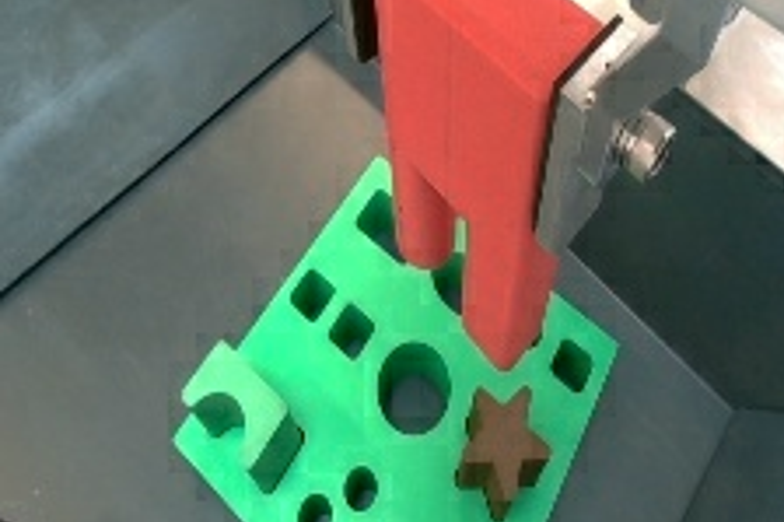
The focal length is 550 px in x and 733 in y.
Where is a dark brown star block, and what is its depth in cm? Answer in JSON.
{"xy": [502, 457], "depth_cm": 32.3}
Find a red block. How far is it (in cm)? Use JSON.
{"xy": [477, 47], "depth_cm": 11.7}
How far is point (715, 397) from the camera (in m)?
0.446
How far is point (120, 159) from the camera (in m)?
0.502
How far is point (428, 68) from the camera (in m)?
0.134
